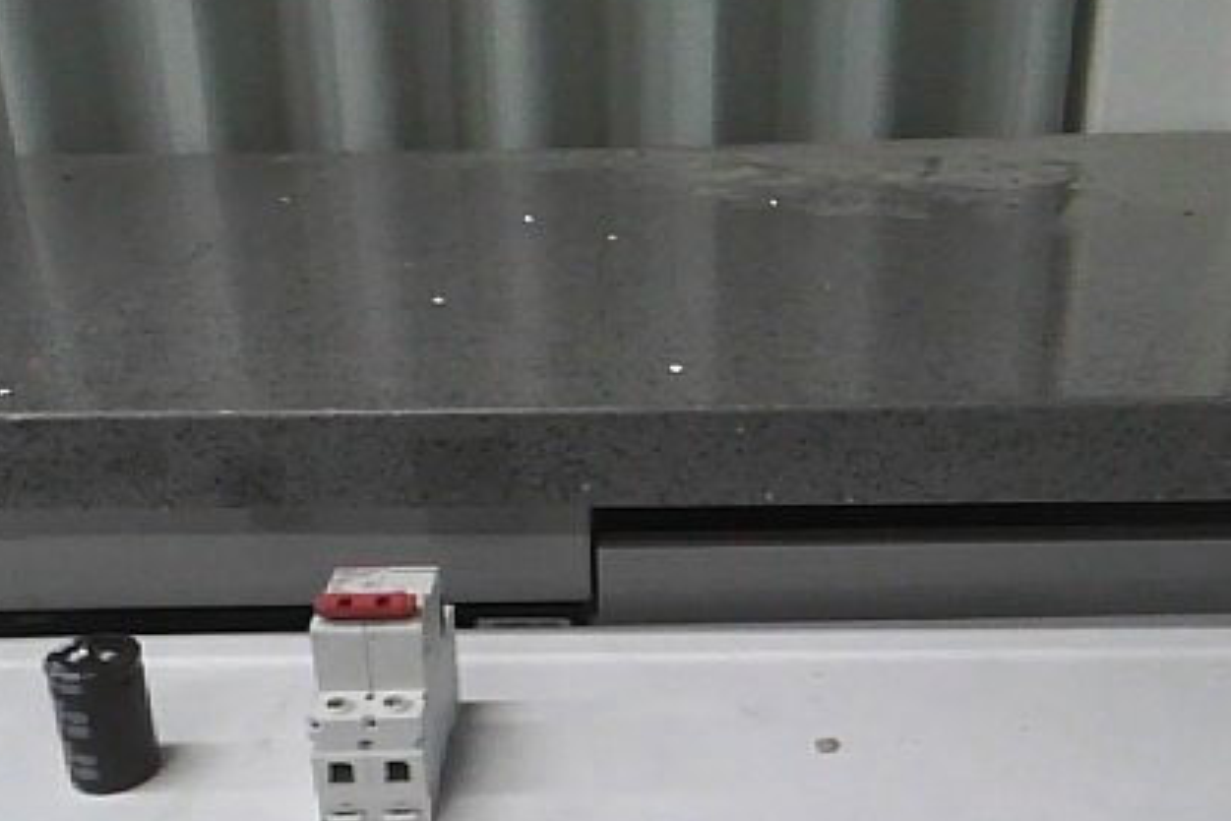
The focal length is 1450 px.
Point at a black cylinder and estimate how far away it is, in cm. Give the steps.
Position in the image: (98, 695)
Opposite edges: (87, 636), (120, 789)
Apparent span = √((120 − 87)² + (789 − 636)²) = 157 px
Physical span ≈ 5.2 cm
Distance = focal length × physical span ÷ apparent span = 1450 × 5.2 ÷ 157 = 48.0 cm
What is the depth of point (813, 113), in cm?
101.9
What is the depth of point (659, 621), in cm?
59.3
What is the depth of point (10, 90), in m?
1.00
